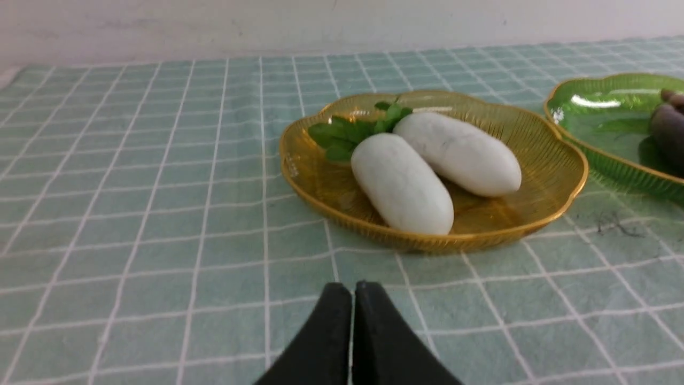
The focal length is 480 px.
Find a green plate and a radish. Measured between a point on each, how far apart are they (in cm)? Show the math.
Green plate: pixel (599, 108), depth ~ 52.5 cm
Radish: pixel (466, 155), depth ~ 38.6 cm
Offset in the image plane ~ 18.9 cm
Depth offset = 52.5 - 38.6 = 13.9 cm
Distance = sqrt(offset in the image plane**2 + depth offset**2) = sqrt(18.9**2 + 13.9**2) = 23.5 cm
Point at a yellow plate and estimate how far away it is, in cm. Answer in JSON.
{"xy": [492, 221], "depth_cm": 38.2}
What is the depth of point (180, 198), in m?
0.42
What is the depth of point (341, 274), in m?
0.33
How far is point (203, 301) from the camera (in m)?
0.31
